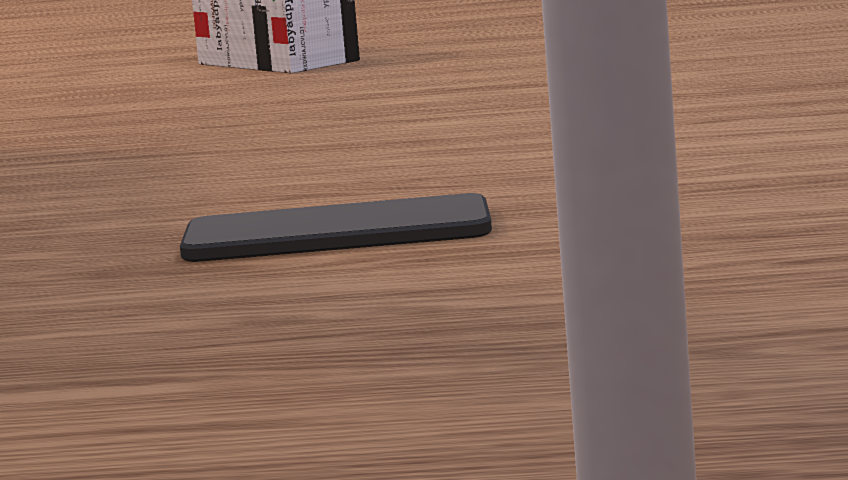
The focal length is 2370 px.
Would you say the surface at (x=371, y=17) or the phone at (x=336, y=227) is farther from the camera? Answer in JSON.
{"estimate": "surface at (x=371, y=17)"}

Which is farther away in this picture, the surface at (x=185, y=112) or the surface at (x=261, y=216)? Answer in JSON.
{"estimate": "surface at (x=185, y=112)"}

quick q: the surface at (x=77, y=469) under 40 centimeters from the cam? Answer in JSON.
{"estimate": false}

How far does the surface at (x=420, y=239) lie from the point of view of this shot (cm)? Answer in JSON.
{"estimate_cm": 109.2}

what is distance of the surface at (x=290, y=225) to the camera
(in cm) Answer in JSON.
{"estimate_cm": 111.6}

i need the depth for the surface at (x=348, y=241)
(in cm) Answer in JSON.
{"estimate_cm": 109.1}

